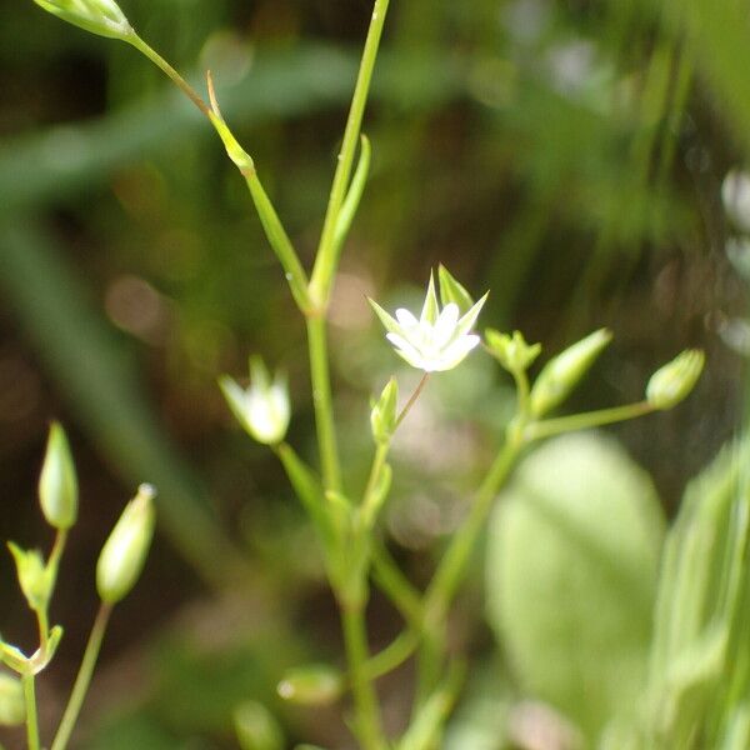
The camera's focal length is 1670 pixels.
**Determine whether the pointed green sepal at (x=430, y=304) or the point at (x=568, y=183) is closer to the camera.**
the pointed green sepal at (x=430, y=304)

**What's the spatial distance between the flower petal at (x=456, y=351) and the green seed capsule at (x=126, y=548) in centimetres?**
3 cm

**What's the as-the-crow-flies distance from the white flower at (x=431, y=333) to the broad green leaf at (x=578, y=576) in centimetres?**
6 cm

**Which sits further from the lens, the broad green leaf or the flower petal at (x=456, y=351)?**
the broad green leaf

